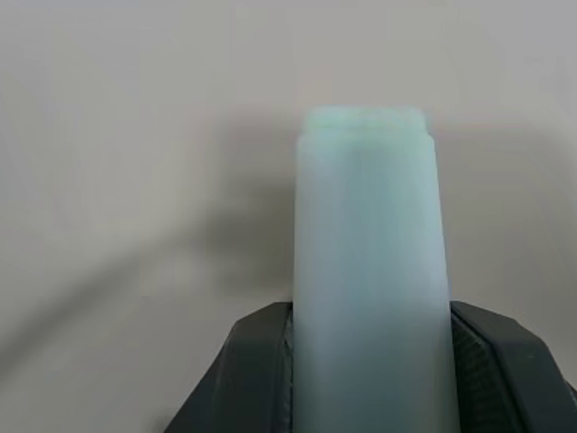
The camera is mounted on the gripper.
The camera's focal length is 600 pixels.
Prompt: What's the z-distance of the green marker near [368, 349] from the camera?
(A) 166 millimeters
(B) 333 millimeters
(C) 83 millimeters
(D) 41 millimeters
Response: (C)

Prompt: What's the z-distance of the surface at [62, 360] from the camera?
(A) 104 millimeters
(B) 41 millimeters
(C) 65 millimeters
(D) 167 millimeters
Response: (A)

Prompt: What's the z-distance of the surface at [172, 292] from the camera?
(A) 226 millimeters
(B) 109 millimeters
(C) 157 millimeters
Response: (B)

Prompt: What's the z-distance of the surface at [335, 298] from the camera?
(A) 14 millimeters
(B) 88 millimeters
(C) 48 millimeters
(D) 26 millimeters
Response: (B)

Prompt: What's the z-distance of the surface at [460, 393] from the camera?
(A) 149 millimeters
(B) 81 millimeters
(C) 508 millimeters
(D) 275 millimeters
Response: (B)

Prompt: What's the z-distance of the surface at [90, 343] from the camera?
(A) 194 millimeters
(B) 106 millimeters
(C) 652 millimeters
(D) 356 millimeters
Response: (B)

